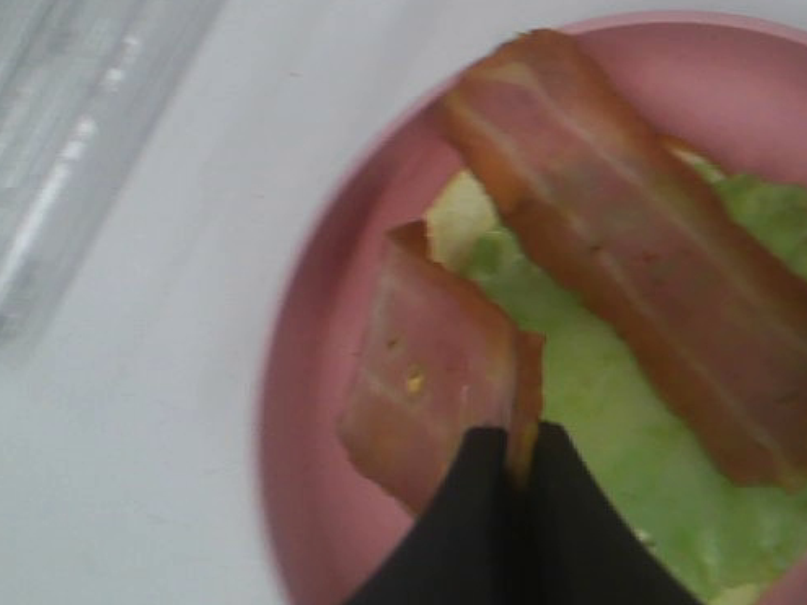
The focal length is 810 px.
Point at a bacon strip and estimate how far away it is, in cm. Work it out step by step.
Location: (749, 353)
Edge pixels: (598, 313), (717, 194)
Size in the image = √((717 - 598)² + (313 - 194)²) = 168 px
Real size ≈ 4.3 cm
Depth = focal length × real size / size in the image = 810 × 4.3 / 168 = 20.7 cm
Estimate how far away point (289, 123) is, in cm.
25.0
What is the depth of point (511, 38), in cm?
22.0
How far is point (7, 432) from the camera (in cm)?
25.3
